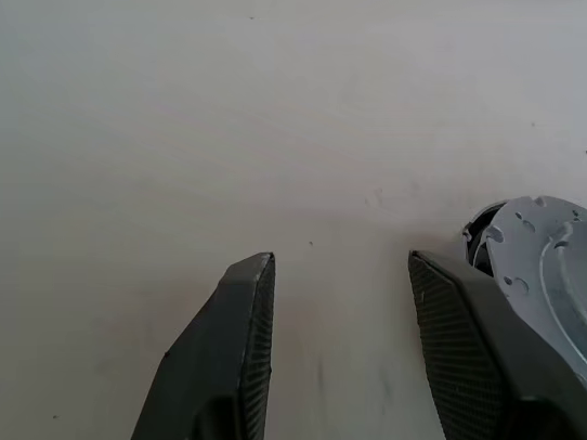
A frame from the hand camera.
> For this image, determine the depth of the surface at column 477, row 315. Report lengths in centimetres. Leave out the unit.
6.7
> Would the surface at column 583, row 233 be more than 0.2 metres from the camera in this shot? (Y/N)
N.
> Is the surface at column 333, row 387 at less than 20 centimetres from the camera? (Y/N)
Y.
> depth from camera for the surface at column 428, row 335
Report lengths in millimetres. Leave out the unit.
88
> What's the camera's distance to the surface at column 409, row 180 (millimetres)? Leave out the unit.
195
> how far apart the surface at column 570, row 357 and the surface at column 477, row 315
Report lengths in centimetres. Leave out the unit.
7.3
